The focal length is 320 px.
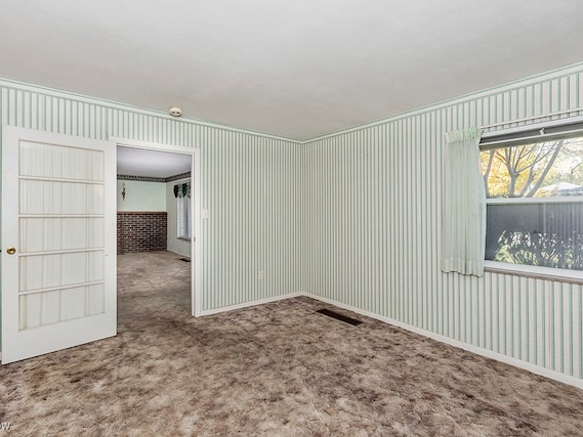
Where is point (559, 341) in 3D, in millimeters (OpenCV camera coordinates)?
(2171, 996, 2639)

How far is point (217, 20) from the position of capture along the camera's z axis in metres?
1.93

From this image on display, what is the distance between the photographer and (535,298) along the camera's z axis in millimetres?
2762

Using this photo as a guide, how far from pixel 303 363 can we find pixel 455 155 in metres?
2.47

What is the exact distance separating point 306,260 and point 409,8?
3740mm

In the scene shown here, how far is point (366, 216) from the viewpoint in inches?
164

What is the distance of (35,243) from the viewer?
2881 millimetres

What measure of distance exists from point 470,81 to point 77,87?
356cm

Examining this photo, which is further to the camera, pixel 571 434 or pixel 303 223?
pixel 303 223

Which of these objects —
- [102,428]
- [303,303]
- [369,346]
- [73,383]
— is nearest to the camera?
[102,428]

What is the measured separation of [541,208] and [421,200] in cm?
104

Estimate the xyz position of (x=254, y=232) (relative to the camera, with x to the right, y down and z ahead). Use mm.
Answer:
(-536, 207, 4548)

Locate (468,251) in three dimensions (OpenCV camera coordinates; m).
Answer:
(1.70, 0.32, 3.11)

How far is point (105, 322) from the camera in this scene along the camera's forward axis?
3.23m

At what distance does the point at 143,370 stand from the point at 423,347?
2.61 metres

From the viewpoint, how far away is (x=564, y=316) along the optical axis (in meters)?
2.62

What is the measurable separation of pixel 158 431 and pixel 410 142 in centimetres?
352

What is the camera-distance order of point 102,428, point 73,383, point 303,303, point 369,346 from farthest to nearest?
point 303,303, point 369,346, point 73,383, point 102,428

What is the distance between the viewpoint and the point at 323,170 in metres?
4.74

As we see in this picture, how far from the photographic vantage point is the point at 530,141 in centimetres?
290

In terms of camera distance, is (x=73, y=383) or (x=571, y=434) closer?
(x=571, y=434)

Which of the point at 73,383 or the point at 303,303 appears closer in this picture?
the point at 73,383

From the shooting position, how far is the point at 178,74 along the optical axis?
264 cm
